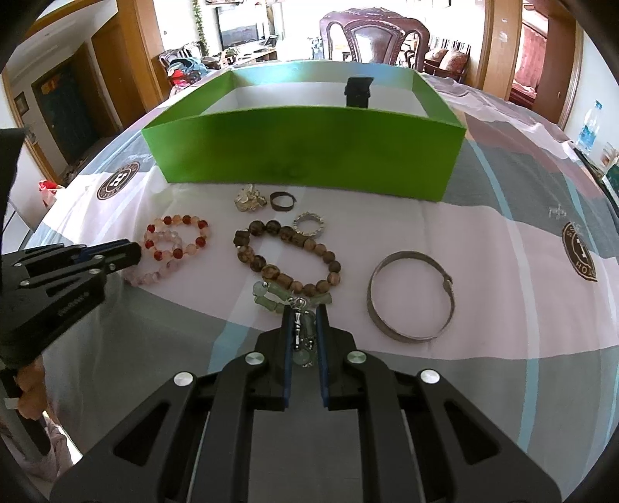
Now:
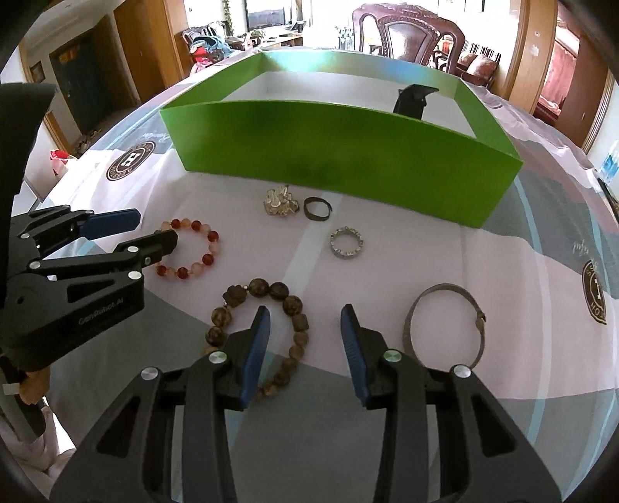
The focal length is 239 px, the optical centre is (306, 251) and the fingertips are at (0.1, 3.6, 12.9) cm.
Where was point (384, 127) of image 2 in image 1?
[340, 121]
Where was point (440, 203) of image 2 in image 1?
[395, 182]
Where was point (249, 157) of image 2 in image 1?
[222, 163]
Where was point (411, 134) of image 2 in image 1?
[365, 123]
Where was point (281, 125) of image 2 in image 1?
[250, 131]
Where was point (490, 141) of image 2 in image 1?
[436, 116]
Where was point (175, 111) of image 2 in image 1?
[155, 129]
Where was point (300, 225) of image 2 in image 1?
[268, 216]
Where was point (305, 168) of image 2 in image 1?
[273, 167]
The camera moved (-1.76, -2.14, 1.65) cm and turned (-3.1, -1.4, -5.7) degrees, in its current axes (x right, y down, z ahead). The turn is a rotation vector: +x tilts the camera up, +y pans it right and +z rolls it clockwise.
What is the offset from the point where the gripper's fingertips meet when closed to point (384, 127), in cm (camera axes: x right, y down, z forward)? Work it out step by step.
Same point in image 1: (340, 121)
Lens distortion: too large to triangulate
Estimated depth ≈ 12.0 cm
Right of the camera ≈ 4.5 cm
Down from the camera ≈ -7.2 cm
Offset = (right, down, depth) - fingertips = (4.5, -7.2, 12.0) - (0.1, 3.6, 12.9) = (4.4, -10.8, -0.9) cm
Would closing now pinch that exact spot? no
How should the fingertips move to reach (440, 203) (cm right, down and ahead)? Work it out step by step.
Same point in image 1: (395, 182)
Lens distortion: too large to triangulate
Estimated depth ≈ 15.2 cm
Right of the camera ≈ 9.8 cm
Down from the camera ≈ -3.5 cm
Offset = (right, down, depth) - fingertips = (9.8, -3.5, 15.2) - (0.1, 3.6, 12.9) = (9.7, -7.1, 2.3) cm
Would closing now pinch that exact spot? no
